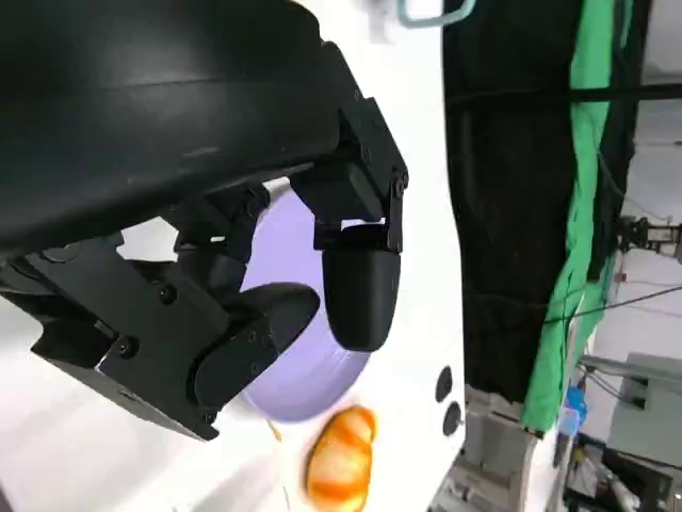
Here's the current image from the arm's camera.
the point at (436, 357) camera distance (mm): 597
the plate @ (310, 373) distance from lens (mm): 368
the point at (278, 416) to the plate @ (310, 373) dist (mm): 61
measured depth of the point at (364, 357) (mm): 395
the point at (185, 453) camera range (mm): 276
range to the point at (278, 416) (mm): 313
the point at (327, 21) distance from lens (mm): 342
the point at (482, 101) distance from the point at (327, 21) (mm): 529
